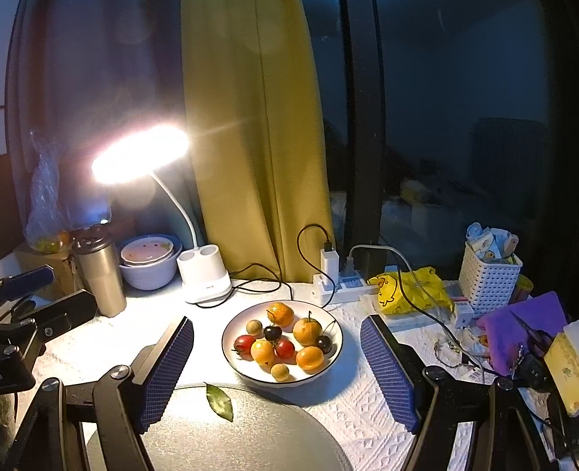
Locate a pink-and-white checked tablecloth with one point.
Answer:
Not in view
Find a steel flask and give the pixel.
Answer:
(x=101, y=278)
In this picture, how far from the camera is the white bowl located at (x=233, y=363) in centimeters? A rough figure will do. Write numbers in words.
Answer:
Thirty-three centimetres
For this image, determine the depth of the round grey tray located at (x=246, y=461). Answer in centimeters. A rough figure will do. Write numbers in words.
Answer:
Twenty-one centimetres
camera distance: the spot at (x=104, y=385) less than the lit desk lamp?
Answer:
Yes
how far apart the spot at (x=189, y=297) and the spot at (x=439, y=193)
Answer in centimeters. A rough figure will do. Write numbers in words.
Answer:
Fifty-seven centimetres
